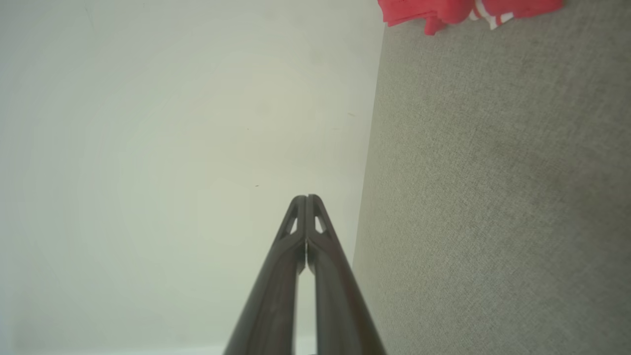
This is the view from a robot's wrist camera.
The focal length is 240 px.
<question>Range to the point at (349, 27), in metres?</question>
<answer>0.445 m</answer>
<question>Along the viewing direction, how far away is the point at (403, 342), in metres?</question>
<answer>0.274 m</answer>
<question>How far from the camera would you say the point at (82, 185) is, in metres?</question>
<answer>0.503 m</answer>
<question>Could you check which is nearer to the camera, the point at (503, 193) or the point at (115, 231)?</question>
<answer>The point at (503, 193)</answer>
